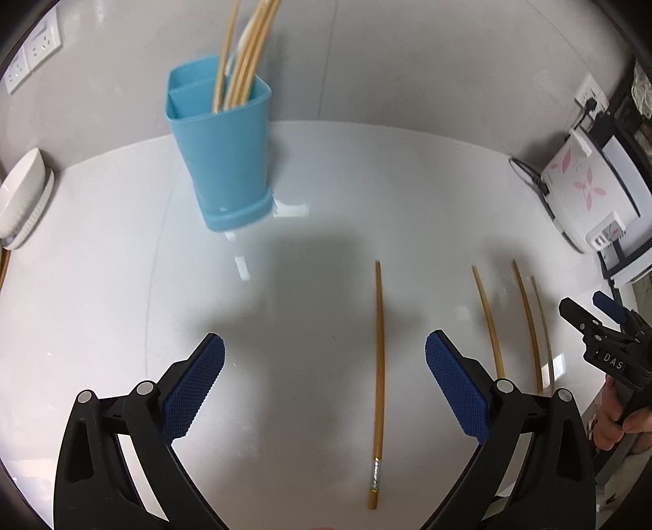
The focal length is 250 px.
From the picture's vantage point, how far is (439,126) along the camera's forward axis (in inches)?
14.17

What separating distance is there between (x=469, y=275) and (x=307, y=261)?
0.621 feet

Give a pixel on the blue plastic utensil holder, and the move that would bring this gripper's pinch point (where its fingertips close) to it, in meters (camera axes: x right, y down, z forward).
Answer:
[222, 142], offset (-0.072, -0.124, 0.022)

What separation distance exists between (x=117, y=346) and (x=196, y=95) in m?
0.254

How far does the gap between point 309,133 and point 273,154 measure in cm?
7.2

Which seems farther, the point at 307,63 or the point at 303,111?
the point at 303,111

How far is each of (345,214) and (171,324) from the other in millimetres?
212

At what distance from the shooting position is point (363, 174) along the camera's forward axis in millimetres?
304

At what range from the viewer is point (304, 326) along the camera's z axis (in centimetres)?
21.4

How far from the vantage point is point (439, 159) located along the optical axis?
34.8cm

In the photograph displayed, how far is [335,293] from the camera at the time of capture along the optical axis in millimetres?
231

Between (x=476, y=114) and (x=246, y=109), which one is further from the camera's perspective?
(x=476, y=114)

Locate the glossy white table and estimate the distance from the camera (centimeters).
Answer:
(122, 285), 20.2 centimeters

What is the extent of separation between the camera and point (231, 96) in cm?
17.4

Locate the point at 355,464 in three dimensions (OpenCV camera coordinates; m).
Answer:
(0.027, 0.168, 0.165)

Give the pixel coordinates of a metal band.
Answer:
(375, 474)

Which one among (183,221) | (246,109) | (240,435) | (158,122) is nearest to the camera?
(246,109)

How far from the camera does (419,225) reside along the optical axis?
0.280m

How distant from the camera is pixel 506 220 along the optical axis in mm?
316

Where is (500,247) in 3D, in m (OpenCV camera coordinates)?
(0.250, -0.030, 0.289)
